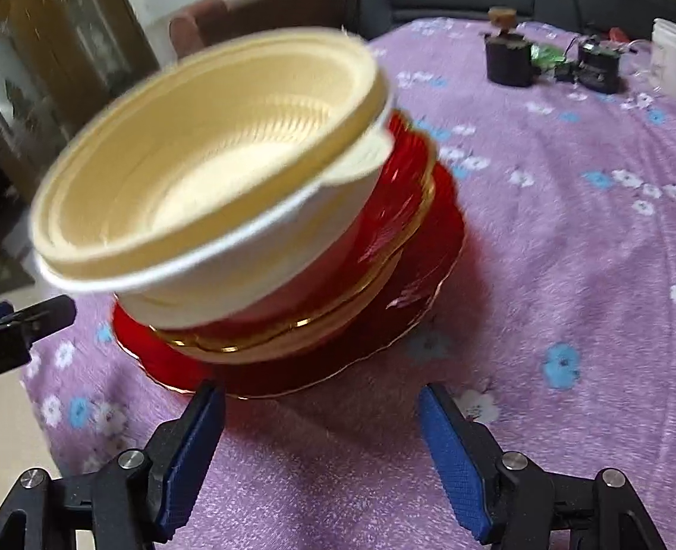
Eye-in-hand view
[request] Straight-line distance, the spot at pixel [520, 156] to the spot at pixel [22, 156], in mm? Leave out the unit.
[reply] 3167
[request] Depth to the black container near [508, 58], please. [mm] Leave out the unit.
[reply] 324
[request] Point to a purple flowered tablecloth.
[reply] [594, 249]
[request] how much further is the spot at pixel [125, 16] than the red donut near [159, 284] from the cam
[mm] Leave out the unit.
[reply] no red donut in this image
